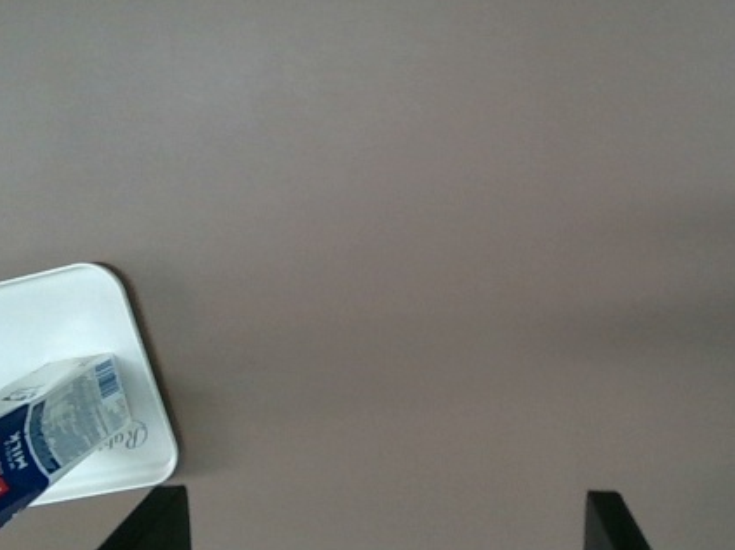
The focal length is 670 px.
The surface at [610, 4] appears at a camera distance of 0.489 meters.
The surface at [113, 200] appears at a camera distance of 0.614 meters.
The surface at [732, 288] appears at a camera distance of 0.518 meters.
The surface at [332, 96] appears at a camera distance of 0.551 meters.
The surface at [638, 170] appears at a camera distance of 0.513 meters.
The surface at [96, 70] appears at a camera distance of 0.588 meters.
